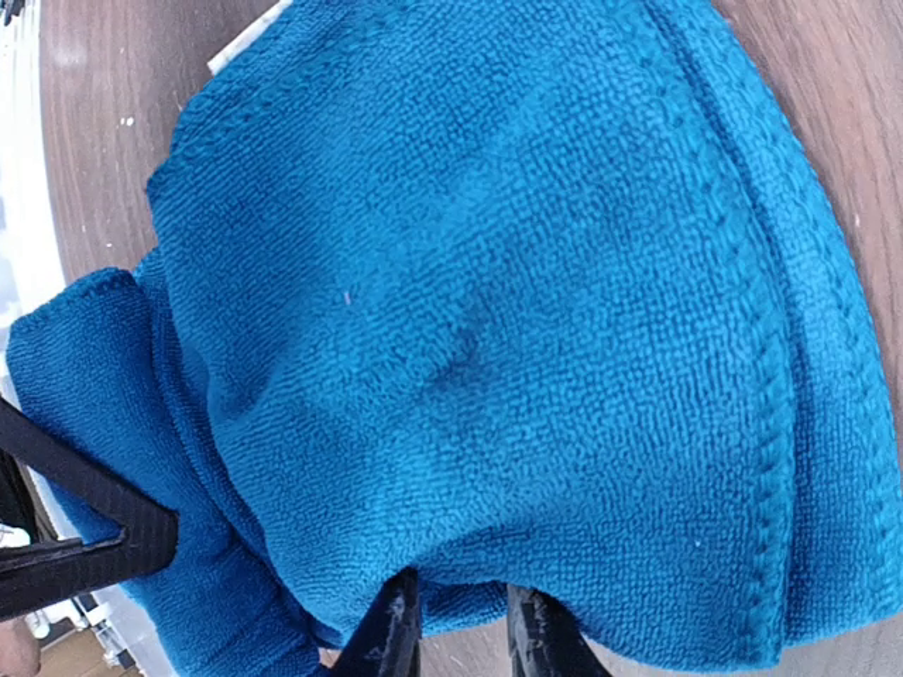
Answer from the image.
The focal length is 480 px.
Distance from the fingertips to the blue towel at pixel (494, 309): 61 mm.
